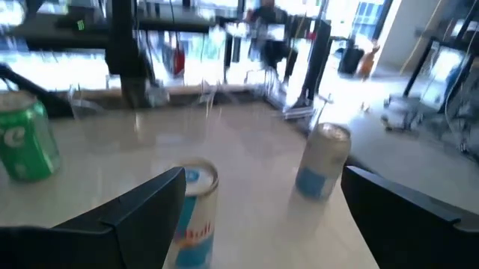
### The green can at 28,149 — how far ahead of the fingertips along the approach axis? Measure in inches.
It's 8.6 in.

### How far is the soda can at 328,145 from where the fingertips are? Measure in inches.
The soda can at 328,145 is 11.0 in away.

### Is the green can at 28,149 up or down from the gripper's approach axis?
It's down in the gripper's frame.

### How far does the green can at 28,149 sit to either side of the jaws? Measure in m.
It's 0.317 m left.

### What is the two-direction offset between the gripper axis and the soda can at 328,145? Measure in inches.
Go 4.5 in right and 3.4 in down.

